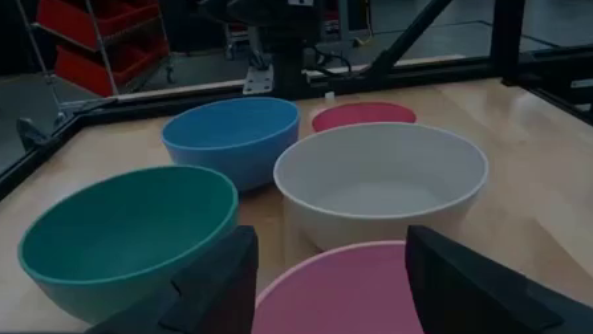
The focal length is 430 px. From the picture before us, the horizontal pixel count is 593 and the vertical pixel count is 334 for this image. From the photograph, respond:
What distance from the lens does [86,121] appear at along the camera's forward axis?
2.446 feet

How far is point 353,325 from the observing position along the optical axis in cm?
25.1

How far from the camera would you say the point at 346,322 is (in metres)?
0.250

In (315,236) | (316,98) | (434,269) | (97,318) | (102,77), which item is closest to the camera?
(434,269)

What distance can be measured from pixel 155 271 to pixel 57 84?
13.460 feet

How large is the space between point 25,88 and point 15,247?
15.900 ft

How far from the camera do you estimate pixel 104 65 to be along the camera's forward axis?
10.866 feet

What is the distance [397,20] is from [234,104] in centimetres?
460.5

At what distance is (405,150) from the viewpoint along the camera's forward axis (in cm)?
41.6

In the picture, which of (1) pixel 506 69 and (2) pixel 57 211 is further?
(1) pixel 506 69

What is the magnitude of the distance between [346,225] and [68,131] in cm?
58.6

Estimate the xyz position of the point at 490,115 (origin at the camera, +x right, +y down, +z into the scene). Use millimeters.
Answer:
(266, -70, 588)

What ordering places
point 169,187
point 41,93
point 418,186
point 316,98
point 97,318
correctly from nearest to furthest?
point 97,318 < point 169,187 < point 418,186 < point 316,98 < point 41,93

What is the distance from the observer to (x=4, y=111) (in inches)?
147.47

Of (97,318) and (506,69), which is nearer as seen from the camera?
(97,318)

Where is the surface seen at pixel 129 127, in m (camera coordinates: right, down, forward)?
(-0.277, -0.065, 0.712)

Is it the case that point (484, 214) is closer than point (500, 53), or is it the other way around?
point (484, 214)

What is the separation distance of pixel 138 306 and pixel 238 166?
0.366 metres

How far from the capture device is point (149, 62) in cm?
380.9

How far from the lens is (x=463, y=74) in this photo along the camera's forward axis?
2.440 ft

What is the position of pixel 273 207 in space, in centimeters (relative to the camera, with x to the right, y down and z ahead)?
(-2.3, 4.1, 43.6)

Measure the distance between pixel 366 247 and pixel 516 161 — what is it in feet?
0.976

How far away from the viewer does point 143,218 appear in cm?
37.6
